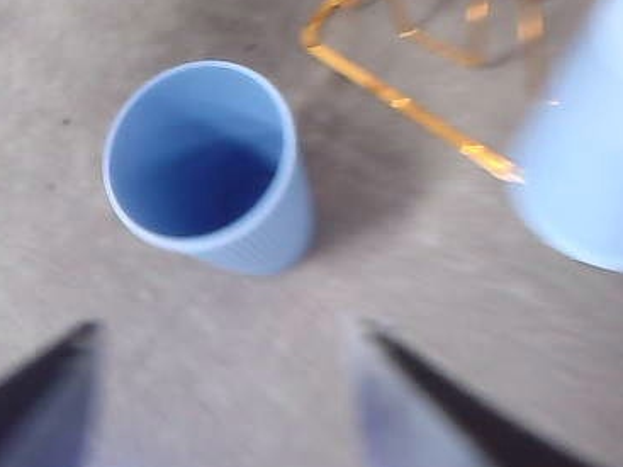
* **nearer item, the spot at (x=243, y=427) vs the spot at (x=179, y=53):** The spot at (x=243, y=427)
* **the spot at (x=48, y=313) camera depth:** 417 mm
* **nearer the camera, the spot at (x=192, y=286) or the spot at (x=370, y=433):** The spot at (x=370, y=433)
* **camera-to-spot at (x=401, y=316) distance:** 383 mm
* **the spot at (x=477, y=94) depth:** 409 mm
